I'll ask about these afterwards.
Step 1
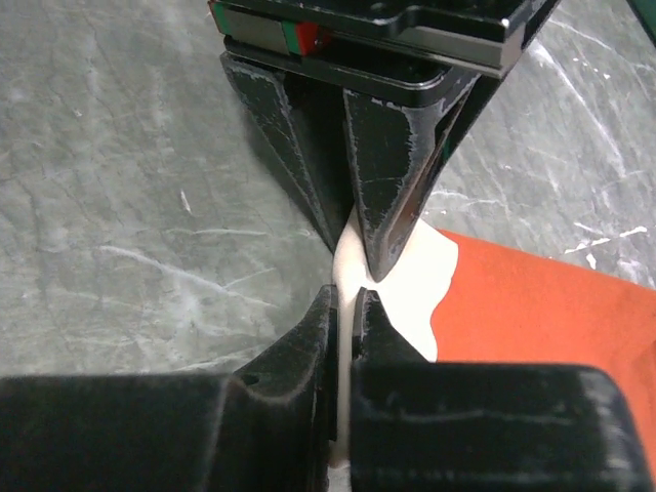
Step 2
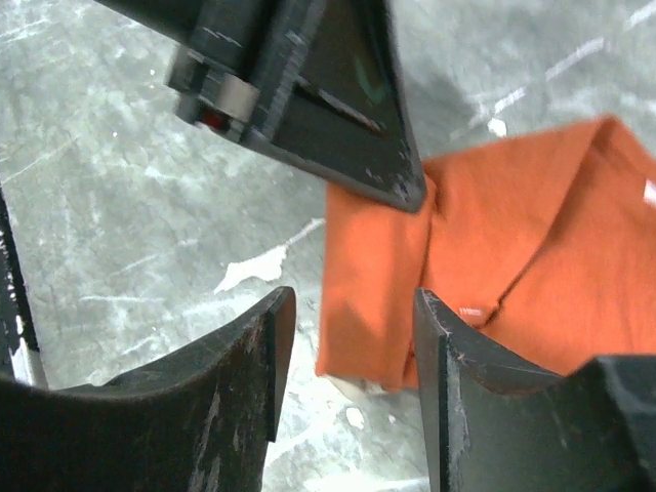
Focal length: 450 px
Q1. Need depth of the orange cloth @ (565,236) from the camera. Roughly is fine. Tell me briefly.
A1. Around 17 cm.

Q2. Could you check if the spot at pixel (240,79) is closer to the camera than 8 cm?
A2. No

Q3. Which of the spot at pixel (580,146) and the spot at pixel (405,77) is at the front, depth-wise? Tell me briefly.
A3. Closer: the spot at pixel (580,146)

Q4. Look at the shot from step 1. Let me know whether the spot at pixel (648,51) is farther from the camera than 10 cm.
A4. Yes

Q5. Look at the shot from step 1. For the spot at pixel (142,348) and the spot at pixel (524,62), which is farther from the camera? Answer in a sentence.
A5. The spot at pixel (524,62), it's more distant.

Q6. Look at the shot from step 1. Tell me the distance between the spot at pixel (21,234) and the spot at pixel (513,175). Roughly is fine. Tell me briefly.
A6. Straight line: 20 cm.

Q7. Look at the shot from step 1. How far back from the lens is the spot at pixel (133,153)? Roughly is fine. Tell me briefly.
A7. Approximately 15 cm.

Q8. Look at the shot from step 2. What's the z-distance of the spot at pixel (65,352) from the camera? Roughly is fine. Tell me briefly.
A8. Somewhere near 24 cm.

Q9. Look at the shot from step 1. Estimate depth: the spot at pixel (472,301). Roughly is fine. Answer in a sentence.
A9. It's 19 cm away.

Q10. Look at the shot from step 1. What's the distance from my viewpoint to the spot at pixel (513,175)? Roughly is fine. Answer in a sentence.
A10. It's roughly 22 cm from the lens.

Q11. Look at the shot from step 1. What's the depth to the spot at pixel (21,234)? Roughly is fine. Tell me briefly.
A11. About 13 cm.

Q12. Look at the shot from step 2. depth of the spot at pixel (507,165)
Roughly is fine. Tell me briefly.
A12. About 17 cm from the camera.

